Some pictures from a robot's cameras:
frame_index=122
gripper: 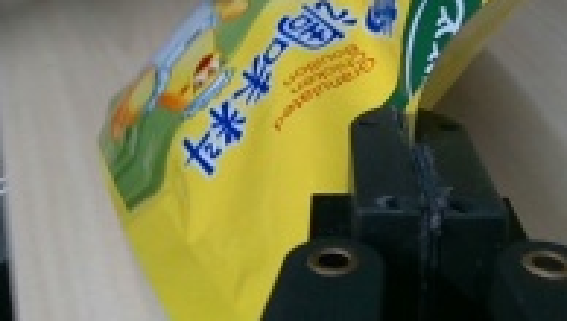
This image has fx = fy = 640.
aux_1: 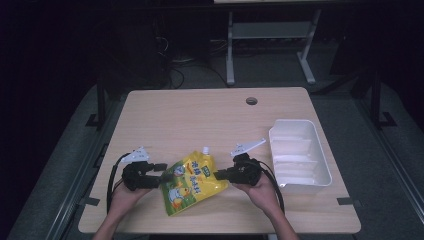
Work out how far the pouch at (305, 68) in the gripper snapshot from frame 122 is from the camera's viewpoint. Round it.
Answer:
Depth: 14 centimetres.
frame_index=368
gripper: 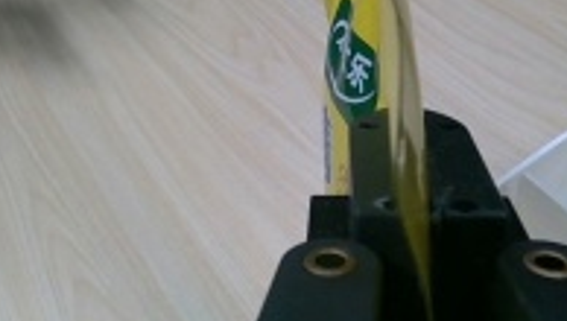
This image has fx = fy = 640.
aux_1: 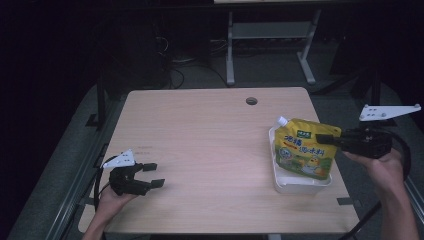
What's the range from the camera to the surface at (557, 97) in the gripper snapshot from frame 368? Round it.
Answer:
It's 38 centimetres away.
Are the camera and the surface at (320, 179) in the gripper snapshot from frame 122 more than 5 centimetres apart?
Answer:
yes
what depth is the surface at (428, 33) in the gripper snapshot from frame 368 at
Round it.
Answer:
Somewhere near 44 centimetres.
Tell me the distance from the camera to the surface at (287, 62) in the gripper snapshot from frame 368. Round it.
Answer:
46 centimetres from the camera.
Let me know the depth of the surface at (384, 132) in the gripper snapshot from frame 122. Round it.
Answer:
Around 10 centimetres.
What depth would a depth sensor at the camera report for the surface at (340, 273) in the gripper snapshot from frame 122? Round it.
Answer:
Maybe 7 centimetres.
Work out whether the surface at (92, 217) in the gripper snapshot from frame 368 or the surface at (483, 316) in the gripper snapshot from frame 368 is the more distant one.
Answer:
That would be the surface at (92, 217) in the gripper snapshot from frame 368.
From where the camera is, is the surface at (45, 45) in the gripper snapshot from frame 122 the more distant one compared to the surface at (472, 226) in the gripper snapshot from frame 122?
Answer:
yes
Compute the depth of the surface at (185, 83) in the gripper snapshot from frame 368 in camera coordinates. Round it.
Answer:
It's roughly 47 centimetres from the lens.
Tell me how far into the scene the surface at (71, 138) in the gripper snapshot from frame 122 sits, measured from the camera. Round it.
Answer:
I'd say 27 centimetres.
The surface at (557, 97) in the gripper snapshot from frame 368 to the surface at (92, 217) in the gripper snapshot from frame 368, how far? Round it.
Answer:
Close to 30 centimetres.
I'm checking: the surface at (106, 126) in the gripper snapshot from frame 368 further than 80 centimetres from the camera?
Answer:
no
